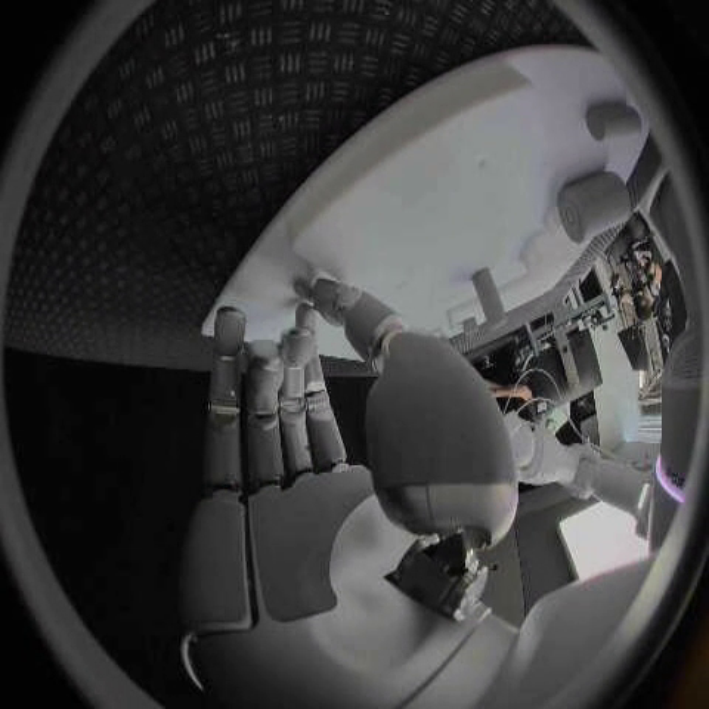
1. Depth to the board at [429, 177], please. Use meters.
~0.064 meters
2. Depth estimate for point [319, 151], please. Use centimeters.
~6.4 centimeters
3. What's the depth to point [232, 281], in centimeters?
~10.6 centimeters
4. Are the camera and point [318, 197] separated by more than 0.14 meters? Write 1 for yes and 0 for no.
0
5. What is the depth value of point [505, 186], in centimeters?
~6.8 centimeters
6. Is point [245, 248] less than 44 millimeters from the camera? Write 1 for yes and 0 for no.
0
